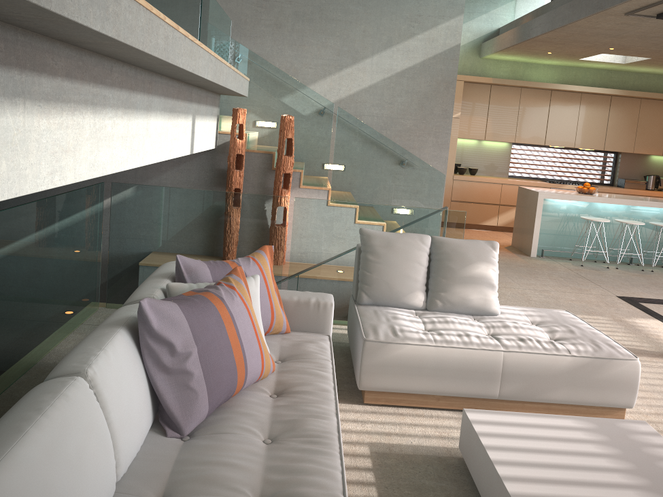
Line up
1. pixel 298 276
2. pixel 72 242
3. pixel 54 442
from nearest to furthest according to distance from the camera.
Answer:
pixel 54 442 → pixel 72 242 → pixel 298 276

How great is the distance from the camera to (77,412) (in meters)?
1.67

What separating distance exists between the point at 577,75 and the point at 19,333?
996 centimetres

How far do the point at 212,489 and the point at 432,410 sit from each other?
5.97 ft

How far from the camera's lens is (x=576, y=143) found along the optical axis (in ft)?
33.7

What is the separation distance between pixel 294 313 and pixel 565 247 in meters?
6.19

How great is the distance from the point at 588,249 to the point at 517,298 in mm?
3044

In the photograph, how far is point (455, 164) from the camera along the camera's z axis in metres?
10.4

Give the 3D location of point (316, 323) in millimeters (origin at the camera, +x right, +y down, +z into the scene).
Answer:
(-83, 415, 3380)

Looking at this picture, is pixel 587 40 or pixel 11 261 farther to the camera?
pixel 587 40

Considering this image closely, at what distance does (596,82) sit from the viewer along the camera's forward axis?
10.5 meters

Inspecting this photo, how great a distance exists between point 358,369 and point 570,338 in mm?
1326

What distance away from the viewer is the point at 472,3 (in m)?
10.1

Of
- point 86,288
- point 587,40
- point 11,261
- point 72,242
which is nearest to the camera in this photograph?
point 11,261

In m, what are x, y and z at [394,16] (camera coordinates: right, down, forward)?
(0.82, -3.01, 7.59)

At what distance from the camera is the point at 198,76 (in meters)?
3.64

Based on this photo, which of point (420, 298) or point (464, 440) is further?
point (420, 298)

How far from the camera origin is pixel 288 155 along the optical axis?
252 inches

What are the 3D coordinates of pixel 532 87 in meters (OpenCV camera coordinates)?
(3.38, -2.71, 9.92)

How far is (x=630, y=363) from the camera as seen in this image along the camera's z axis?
3.44m

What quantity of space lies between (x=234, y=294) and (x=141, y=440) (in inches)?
27.1

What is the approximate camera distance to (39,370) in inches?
139

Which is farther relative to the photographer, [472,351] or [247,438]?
[472,351]
